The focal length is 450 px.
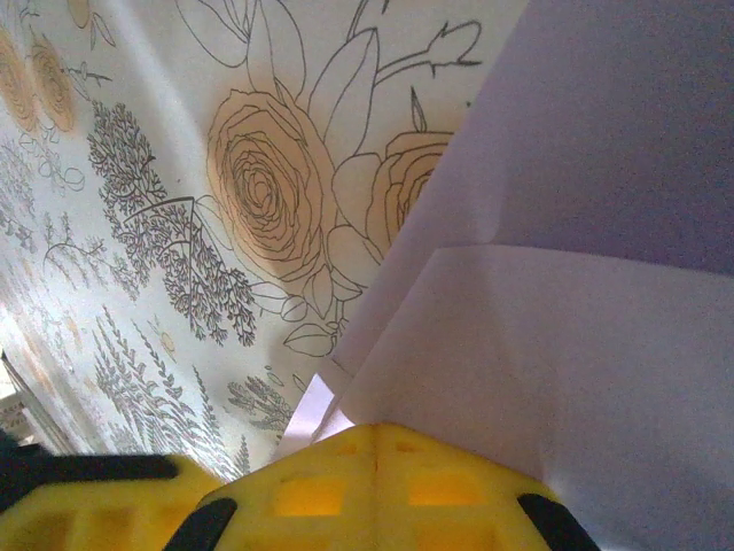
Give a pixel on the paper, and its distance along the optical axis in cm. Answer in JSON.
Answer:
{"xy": [563, 299], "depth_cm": 5.7}

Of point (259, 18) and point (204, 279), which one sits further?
point (204, 279)

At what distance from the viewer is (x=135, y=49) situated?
10.3 cm

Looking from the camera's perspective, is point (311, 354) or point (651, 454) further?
point (311, 354)

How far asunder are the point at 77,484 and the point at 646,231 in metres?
0.111

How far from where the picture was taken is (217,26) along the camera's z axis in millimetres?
82

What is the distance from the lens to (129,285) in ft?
0.531

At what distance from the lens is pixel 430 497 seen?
7.2cm

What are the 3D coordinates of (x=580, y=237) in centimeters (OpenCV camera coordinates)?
(2.5, -0.5, 5.3)

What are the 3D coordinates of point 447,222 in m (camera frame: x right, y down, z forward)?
(0.011, -0.008, 0.065)

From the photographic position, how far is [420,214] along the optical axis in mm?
67

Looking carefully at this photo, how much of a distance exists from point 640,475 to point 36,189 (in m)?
0.239

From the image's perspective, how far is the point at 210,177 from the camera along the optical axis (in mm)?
102

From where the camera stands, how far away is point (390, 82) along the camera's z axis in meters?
0.063

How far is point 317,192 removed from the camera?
3.18 inches

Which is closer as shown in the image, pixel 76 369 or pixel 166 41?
pixel 166 41

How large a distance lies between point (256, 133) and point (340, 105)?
23mm
